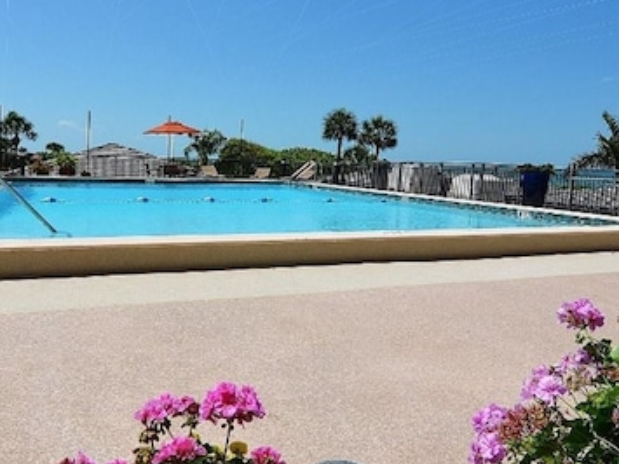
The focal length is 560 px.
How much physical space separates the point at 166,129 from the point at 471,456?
2071cm

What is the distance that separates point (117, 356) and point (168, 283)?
1784 millimetres

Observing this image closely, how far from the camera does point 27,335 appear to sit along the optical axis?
11.3 ft

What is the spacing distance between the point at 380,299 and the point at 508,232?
2846mm

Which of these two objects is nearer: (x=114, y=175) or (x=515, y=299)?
(x=515, y=299)

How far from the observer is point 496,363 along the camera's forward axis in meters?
3.38

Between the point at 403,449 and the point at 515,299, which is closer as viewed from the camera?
the point at 403,449

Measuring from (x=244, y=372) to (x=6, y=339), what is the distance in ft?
5.09

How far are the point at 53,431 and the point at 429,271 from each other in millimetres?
4316

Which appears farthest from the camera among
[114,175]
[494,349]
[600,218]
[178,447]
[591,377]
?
[114,175]

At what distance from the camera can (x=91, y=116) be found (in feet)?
75.4

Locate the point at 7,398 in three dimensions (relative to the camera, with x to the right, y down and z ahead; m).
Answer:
(-1.43, 0.79, 2.62)

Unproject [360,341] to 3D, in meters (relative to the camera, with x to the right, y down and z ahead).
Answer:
(0.32, 0.70, 3.67)

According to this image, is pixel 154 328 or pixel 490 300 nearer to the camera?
pixel 154 328

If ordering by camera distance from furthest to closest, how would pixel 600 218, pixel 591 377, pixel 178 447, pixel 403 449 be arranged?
pixel 600 218
pixel 403 449
pixel 591 377
pixel 178 447

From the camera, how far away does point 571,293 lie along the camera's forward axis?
510cm

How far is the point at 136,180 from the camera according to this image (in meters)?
19.0

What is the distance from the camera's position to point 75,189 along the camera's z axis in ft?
55.4

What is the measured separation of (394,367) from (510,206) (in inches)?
341

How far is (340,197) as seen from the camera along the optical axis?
1644 centimetres

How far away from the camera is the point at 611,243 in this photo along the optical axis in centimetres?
762

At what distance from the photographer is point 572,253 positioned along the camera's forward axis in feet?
23.9

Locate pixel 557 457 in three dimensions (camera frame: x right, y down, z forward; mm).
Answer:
(494, 452, 1180)
